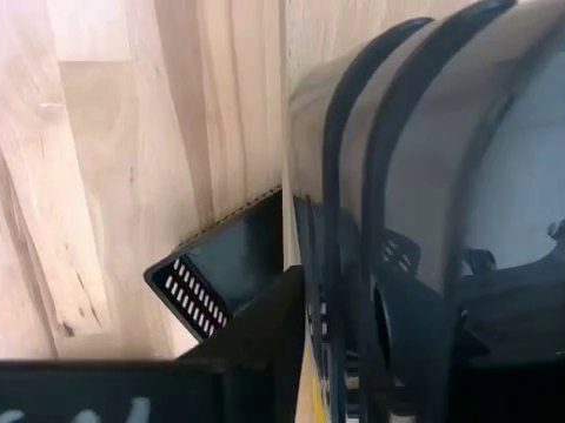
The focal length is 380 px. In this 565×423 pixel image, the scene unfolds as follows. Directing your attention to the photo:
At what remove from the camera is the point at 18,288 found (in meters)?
0.32

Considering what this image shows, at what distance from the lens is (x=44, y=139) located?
28.5cm

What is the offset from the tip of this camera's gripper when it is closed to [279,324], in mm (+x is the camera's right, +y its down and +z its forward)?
(-18, 1, -38)

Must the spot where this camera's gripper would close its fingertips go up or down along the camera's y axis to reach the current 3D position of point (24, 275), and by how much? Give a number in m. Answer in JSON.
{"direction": "down", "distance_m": 0.031}

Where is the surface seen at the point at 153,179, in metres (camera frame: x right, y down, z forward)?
(-0.101, -0.025, 0.309)

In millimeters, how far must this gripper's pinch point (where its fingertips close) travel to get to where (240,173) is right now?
225

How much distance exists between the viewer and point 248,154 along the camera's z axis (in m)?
0.32

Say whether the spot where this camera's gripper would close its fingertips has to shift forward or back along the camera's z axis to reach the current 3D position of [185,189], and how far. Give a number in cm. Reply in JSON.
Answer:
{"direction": "forward", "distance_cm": 20.9}

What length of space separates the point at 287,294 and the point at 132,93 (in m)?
0.25

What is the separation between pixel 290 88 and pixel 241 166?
0.07 metres

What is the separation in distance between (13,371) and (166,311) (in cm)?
33.1

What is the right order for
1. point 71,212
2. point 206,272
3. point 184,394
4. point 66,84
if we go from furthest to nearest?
point 206,272
point 71,212
point 66,84
point 184,394

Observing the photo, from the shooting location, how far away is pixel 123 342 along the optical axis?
349 mm

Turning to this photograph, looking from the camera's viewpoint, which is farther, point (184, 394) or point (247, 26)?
point (247, 26)

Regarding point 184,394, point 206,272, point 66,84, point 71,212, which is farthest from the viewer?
point 206,272

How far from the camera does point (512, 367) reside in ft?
0.16

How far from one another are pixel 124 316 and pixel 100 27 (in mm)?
230

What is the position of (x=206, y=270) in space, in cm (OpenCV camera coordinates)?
(-6.5, 5.1, 33.6)

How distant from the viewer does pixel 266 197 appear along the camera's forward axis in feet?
1.08

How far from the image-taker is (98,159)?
0.972 ft

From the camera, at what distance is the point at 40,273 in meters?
0.32

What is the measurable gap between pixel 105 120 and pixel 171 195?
0.238ft

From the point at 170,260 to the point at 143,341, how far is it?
99 mm

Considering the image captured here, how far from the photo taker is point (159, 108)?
0.962ft

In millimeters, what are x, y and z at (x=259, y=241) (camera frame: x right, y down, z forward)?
(-20, 26, 340)

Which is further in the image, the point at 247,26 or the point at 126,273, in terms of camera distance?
the point at 126,273
